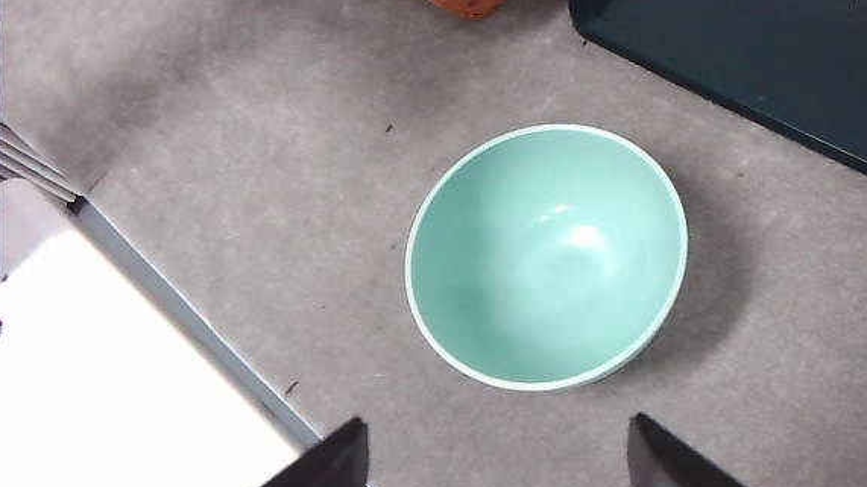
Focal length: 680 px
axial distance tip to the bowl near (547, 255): 21.3 centimetres
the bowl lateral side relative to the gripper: right
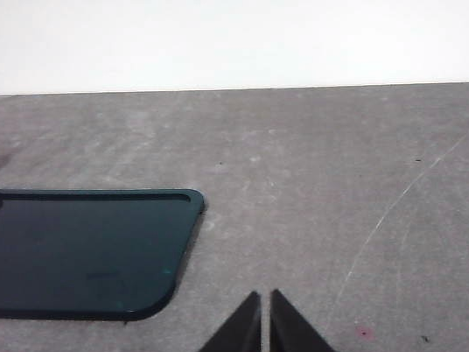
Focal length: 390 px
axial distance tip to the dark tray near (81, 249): 19.3 centimetres
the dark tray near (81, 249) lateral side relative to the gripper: left
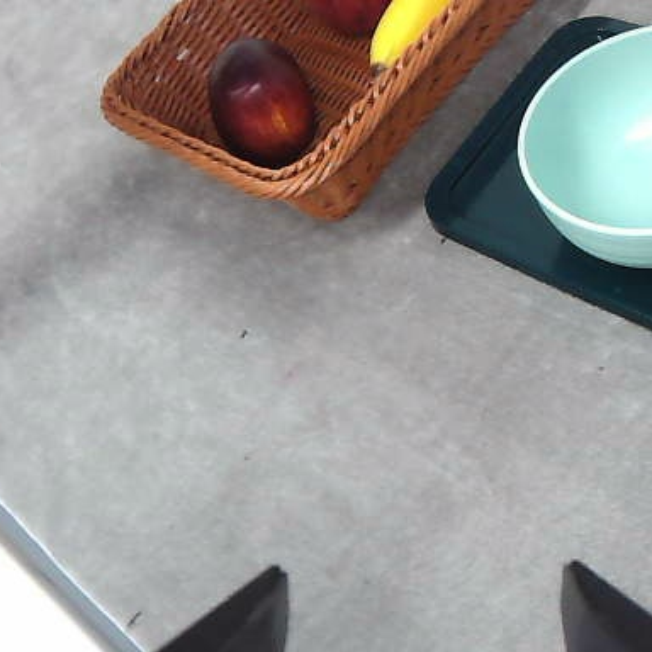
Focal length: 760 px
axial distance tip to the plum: 35.3 centimetres
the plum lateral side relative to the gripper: left
